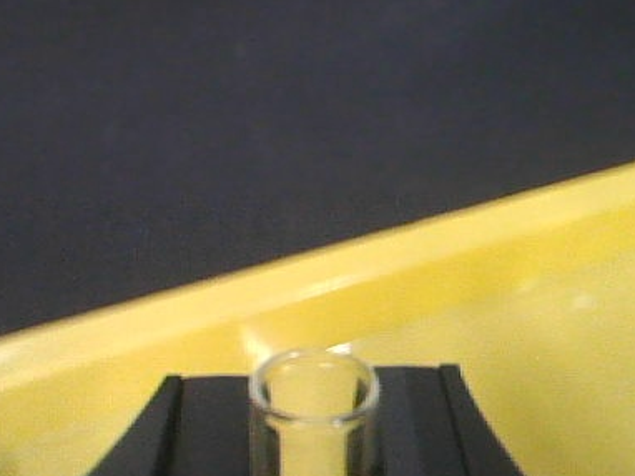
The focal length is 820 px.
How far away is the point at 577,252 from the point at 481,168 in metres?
0.053

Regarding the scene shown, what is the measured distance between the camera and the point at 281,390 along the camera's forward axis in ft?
0.342

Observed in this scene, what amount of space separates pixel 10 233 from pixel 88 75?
0.082 meters

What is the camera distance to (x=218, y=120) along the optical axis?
0.337 meters

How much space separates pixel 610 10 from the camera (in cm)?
41.2

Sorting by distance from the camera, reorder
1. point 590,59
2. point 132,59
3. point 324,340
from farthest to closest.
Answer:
point 590,59
point 132,59
point 324,340

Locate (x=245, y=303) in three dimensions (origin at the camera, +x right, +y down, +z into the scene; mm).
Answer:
(-23, 21, 258)

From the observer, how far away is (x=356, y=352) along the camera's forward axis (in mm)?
289

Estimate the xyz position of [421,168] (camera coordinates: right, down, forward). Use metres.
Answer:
(0.043, -0.028, 0.338)

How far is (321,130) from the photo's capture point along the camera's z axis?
34.2 centimetres

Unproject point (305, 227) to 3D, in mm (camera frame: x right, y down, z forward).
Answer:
(-5, -4, 314)

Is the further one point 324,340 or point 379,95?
point 379,95

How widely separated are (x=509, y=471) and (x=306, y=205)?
0.237 m

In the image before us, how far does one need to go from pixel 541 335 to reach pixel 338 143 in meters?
0.110

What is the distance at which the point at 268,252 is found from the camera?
306 mm

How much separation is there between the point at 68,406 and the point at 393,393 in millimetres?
181

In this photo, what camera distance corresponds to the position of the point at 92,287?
0.945ft

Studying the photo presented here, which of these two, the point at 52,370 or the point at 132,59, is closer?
the point at 52,370

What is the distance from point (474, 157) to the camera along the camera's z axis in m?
0.346

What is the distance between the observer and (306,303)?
26.8 centimetres

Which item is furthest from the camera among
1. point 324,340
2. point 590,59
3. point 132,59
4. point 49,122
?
point 590,59

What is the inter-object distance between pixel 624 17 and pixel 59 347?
318 millimetres

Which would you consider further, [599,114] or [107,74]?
[599,114]
